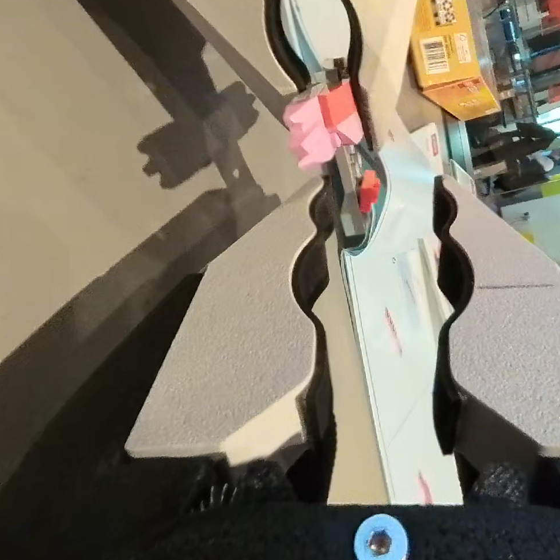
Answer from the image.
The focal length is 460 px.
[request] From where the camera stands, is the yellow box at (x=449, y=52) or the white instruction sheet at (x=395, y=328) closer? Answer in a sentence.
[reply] Of the yellow box at (x=449, y=52) and the white instruction sheet at (x=395, y=328), nearest the camera position is the white instruction sheet.
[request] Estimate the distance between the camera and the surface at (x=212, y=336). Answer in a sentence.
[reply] The distance from the camera to the surface at (x=212, y=336) comes out to 9 cm.
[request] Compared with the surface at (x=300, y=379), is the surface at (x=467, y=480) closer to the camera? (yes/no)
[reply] no
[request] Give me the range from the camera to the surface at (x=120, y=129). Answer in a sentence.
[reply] From the viewpoint of this photo, the surface at (x=120, y=129) is 13 cm away.
